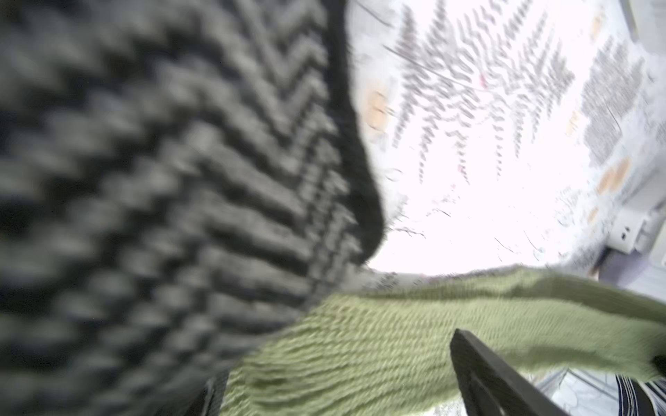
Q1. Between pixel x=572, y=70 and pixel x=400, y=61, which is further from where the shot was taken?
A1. Pixel x=572, y=70 is deeper.

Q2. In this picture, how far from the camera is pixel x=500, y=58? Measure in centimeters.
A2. 12.0 cm or so.

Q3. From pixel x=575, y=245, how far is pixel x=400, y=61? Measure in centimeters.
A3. Roughly 32.8 cm.

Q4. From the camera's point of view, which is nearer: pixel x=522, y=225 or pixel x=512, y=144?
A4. pixel x=512, y=144

